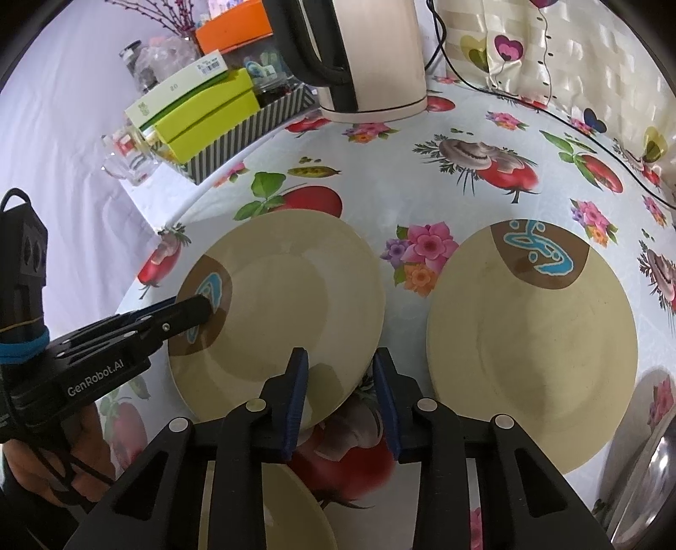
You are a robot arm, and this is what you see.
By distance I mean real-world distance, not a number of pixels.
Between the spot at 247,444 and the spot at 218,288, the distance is 13.1 centimeters.
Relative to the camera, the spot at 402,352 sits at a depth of 13.3 centimeters.
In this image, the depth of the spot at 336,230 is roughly 15.5 centimeters.
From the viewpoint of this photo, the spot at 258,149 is 27.2 centimeters away.
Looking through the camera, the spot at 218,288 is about 17.0 centimeters away.
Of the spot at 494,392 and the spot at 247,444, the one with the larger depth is the spot at 494,392.
